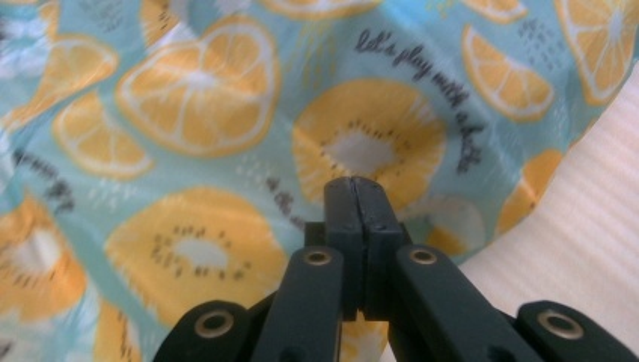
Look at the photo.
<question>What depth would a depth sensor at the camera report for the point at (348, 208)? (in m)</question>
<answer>About 0.087m</answer>
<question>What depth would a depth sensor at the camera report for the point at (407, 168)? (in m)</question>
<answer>About 0.117m</answer>
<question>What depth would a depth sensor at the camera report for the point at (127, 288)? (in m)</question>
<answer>About 0.108m</answer>
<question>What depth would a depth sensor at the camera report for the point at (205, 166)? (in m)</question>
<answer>About 0.135m</answer>
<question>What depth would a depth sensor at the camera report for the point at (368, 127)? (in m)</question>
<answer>About 0.117m</answer>
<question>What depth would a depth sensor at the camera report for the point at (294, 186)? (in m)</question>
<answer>About 0.124m</answer>
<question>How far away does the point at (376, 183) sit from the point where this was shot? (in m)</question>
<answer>About 0.099m</answer>
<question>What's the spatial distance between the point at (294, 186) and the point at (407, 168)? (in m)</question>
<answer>About 0.042m</answer>
